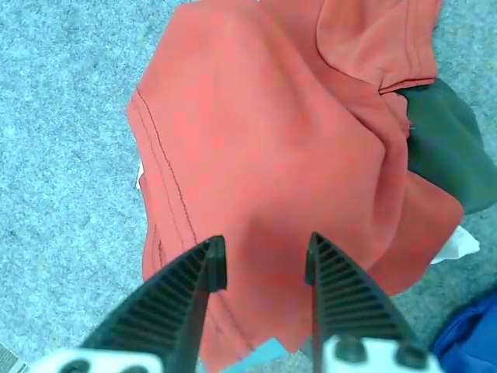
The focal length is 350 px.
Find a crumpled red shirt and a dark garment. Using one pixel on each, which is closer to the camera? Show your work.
Crumpled red shirt: at (264, 155), depth ≈ 14.9 cm
Dark garment: at (443, 148), depth ≈ 19.1 cm
Compare the depths: 14.9 < 19.1
Closer: crumpled red shirt
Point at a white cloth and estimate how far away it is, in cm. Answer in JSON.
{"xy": [459, 245], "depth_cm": 20.5}
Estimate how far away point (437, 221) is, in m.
0.173
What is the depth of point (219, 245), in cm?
12.2
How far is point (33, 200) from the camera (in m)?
0.273
